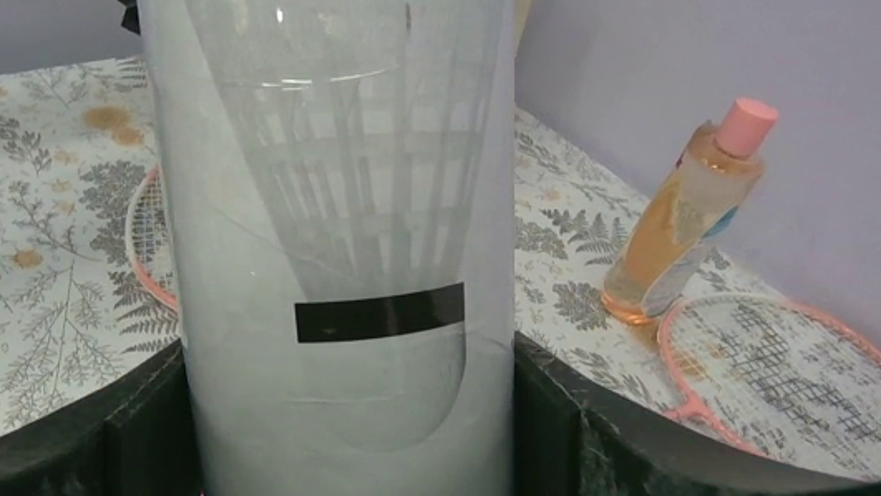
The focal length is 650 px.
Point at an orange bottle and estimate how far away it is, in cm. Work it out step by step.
Pixel: (694, 206)
Endpoints: (621, 320), (760, 103)
Span in pixels = sqrt((760 - 621)^2 + (320 - 103)^2) = 258 px
Real span ≈ 20.3 cm
Distance from the camera = focal length * real span / span in pixels = 650 * 20.3 / 258 = 51.1 cm
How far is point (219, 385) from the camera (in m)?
0.102
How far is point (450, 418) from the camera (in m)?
0.101
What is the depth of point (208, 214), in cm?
9.5
